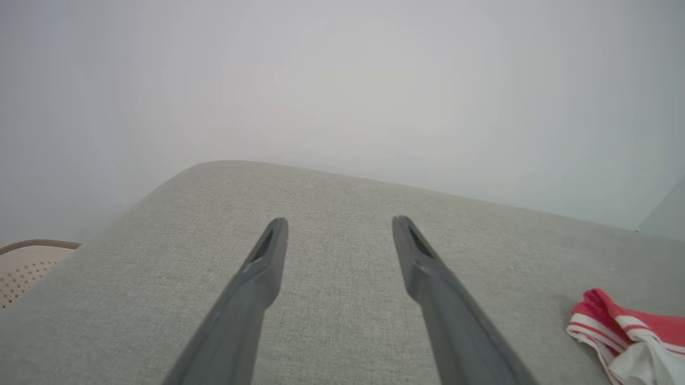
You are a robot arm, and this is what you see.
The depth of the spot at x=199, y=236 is 26.4 cm.
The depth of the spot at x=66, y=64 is 45.1 cm.
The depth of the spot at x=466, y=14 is 39.2 cm.
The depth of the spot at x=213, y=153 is 52.8 cm.
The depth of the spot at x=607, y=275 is 25.9 cm.
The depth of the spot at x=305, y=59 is 43.8 cm.
